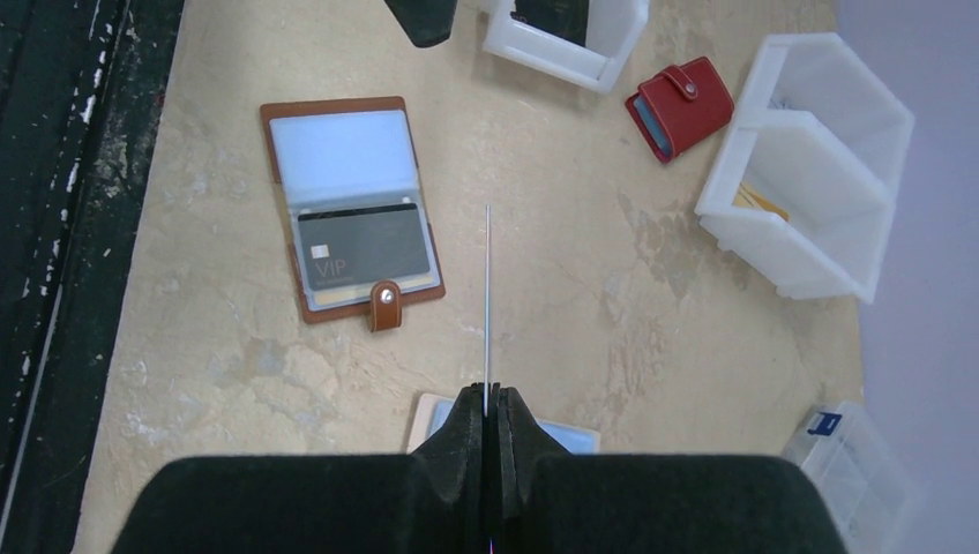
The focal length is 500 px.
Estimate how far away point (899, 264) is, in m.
0.549
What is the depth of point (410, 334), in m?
0.372
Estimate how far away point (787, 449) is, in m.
0.495
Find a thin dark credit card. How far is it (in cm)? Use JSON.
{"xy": [365, 248], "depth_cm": 35.7}
